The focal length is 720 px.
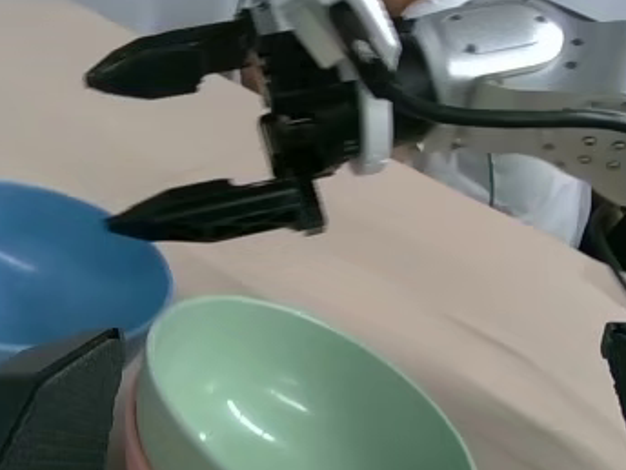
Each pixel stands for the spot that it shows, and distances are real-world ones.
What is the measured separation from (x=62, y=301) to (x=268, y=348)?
111 mm

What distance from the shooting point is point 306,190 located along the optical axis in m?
0.30

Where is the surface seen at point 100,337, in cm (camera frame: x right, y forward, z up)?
(-2.8, 9.4, -1.4)

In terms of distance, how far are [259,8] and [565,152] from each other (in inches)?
5.82

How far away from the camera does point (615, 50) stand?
312 mm

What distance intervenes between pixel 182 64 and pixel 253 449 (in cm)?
16.9

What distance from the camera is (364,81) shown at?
0.919 feet

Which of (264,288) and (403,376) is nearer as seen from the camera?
(403,376)

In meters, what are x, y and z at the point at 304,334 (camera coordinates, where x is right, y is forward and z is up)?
(-0.004, 0.332, -0.047)

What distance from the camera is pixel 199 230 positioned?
29.3 cm

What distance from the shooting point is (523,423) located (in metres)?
0.44

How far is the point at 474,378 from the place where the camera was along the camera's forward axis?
0.46 meters

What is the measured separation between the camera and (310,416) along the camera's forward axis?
0.33m

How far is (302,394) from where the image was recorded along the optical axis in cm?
32.9

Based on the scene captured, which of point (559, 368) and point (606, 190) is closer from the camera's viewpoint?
point (606, 190)

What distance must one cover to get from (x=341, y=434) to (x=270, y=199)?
0.11m

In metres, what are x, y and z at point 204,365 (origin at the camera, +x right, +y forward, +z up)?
(-0.047, 0.307, -0.057)

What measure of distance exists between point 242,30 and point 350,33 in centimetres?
6.4

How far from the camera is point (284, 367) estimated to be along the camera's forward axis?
0.33 meters

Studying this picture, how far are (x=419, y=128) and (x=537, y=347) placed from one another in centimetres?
28.7
